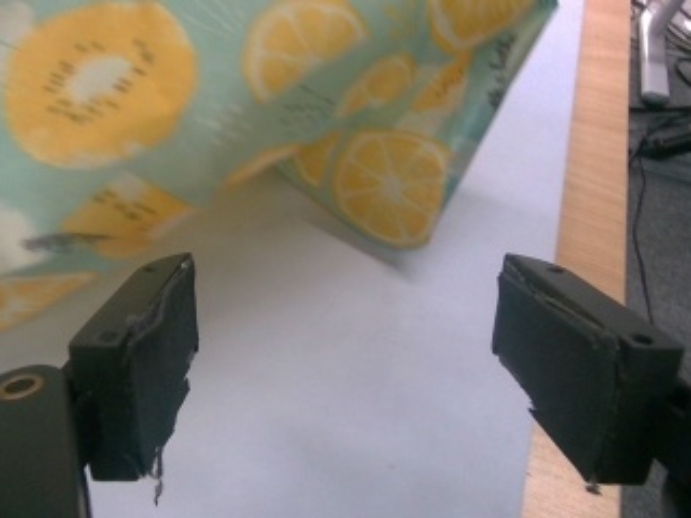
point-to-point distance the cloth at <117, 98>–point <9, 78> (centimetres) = 2.8
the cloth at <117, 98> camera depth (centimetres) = 11.3
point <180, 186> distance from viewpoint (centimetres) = 11.8
